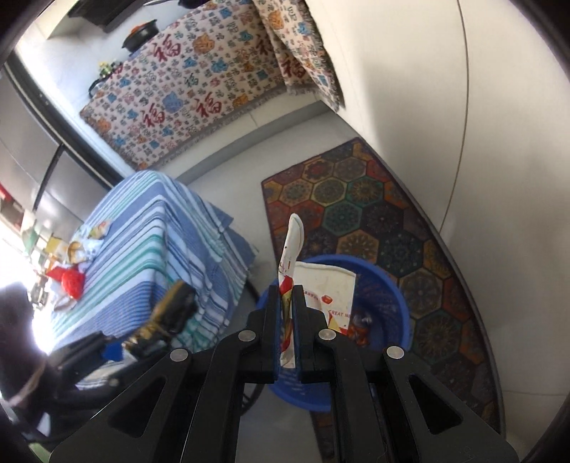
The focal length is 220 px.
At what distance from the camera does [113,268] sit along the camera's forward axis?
252 millimetres

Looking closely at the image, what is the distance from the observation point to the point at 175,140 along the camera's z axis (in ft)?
3.056

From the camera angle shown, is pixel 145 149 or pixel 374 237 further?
pixel 145 149

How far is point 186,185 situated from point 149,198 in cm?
96.8

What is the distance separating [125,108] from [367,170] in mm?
1115

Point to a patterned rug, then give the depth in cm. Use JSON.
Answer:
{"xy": [377, 221], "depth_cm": 63.6}

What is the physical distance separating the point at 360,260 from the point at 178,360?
0.317 metres

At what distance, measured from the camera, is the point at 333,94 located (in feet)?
2.070

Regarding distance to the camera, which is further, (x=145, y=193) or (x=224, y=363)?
(x=145, y=193)

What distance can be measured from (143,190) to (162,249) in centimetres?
18.2

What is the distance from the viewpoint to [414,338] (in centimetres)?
43.6

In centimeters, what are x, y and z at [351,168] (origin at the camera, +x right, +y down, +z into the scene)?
(26.4, -25.6, 78.1)

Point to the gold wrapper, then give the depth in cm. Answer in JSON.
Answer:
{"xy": [171, 303], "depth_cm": 12.2}

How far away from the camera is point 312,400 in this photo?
0.841 ft

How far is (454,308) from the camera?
0.420 meters

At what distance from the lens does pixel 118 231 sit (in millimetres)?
309

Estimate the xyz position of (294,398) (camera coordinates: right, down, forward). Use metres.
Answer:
(0.017, 0.231, 0.249)

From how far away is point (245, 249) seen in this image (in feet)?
2.053

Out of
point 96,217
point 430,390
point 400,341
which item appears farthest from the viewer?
point 96,217
